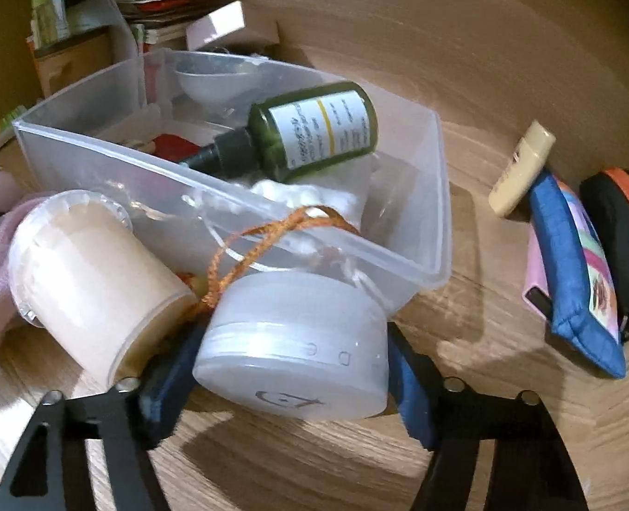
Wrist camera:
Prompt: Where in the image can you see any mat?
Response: I can't spot any mat.

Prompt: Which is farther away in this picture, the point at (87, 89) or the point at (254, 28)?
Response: The point at (254, 28), by depth.

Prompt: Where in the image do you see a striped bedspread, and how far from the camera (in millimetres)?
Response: I'd need a view that shows the striped bedspread, and this one doesn't.

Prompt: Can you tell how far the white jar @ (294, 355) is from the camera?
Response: It's 71 mm away.

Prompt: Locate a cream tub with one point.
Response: (85, 271)

